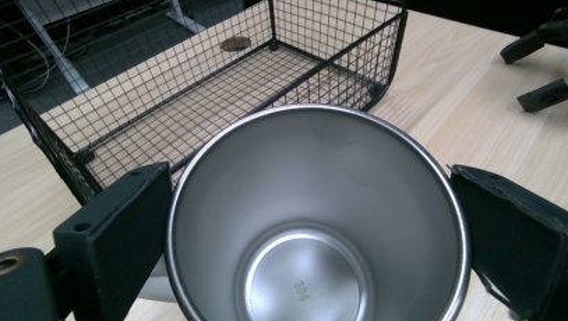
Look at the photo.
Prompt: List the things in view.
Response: Metal cup, black wire basket, wooden table, dark gripper jaws

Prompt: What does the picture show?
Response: A gripper's dark jaws hold a shiny metal cup above a light wooden table, with a black wire basket behind it.

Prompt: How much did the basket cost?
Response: Can't tell from the photo.

Prompt: What's the distance from my viewpoint to the plain metal cup at pixel 316,225? I need it in inches.
Response: Approx. 4.7 inches

Prompt: Please estimate how far the spot at pixel 515,122 lies from the plain metal cup at pixel 316,225. I need it in inches.
Response: Approx. 12.7 inches

Prompt: Let me know the depth of the spot at pixel 567,176. I need it in inches.
Response: Approx. 10.9 inches

Prompt: For this image, determine the depth of the spot at pixel 67,172. I need it in inches.
Response: Approx. 6.7 inches

